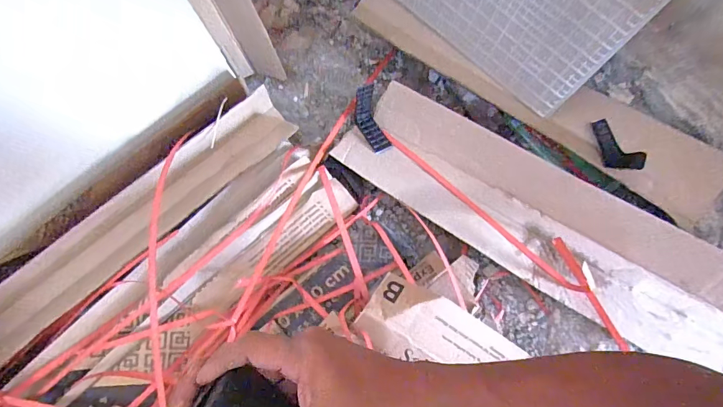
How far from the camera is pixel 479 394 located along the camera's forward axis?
28.6cm

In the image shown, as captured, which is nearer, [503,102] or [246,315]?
[246,315]

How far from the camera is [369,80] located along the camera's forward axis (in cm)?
66.3

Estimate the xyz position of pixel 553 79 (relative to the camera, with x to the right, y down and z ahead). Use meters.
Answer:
(0.264, -0.171, 0.559)

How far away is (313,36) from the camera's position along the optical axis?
2.238 ft

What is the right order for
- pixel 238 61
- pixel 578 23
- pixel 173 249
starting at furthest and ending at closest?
pixel 238 61 → pixel 173 249 → pixel 578 23

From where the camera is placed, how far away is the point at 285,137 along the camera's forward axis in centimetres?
59.0

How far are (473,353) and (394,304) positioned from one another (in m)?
0.118

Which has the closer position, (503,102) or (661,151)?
(661,151)

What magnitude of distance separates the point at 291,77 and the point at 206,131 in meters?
0.175

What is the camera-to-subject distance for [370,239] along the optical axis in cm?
56.9

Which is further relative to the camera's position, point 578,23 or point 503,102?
point 503,102

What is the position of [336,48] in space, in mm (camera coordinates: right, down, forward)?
(-41, -258, 678)

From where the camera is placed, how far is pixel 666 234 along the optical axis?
506mm

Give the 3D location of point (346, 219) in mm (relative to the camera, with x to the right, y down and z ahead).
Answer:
(-21, 23, 568)

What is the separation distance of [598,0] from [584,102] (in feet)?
0.578

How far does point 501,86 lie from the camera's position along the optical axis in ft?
2.088

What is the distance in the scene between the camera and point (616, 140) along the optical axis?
0.582m

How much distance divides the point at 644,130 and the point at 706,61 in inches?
4.01

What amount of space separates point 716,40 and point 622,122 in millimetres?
136

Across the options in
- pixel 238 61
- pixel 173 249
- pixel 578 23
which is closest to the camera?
pixel 578 23

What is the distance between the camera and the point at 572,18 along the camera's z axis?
0.488 metres

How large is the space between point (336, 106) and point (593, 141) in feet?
1.265
